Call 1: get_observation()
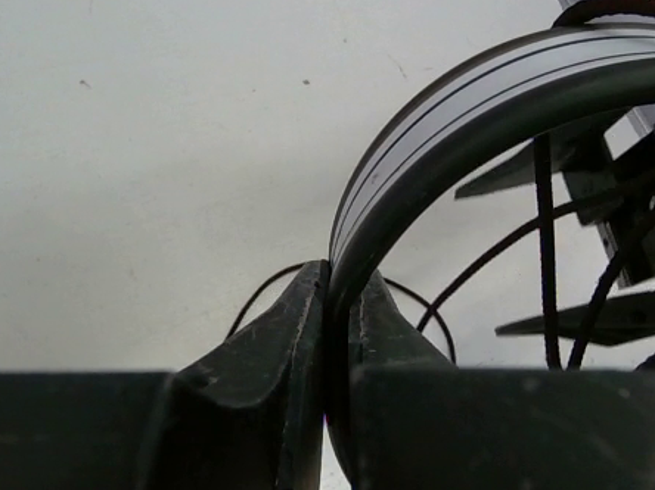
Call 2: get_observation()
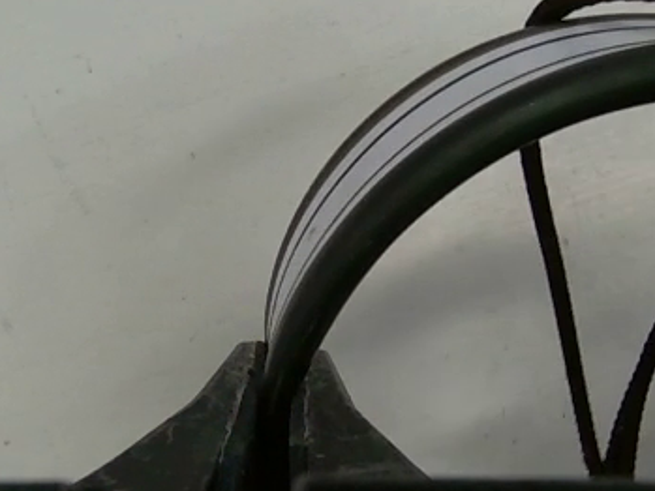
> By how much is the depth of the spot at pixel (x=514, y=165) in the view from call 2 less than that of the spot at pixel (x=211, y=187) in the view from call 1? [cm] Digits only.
22.9
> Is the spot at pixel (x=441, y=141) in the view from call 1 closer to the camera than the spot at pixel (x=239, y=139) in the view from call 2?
yes
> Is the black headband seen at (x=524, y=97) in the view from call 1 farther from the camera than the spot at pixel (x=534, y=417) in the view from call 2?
no
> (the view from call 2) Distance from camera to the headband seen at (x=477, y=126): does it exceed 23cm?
no
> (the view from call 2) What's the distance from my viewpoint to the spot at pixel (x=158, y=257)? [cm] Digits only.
31.4
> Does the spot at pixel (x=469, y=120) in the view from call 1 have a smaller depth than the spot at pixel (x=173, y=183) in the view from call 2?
yes
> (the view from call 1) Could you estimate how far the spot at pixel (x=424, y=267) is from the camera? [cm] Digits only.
56.0
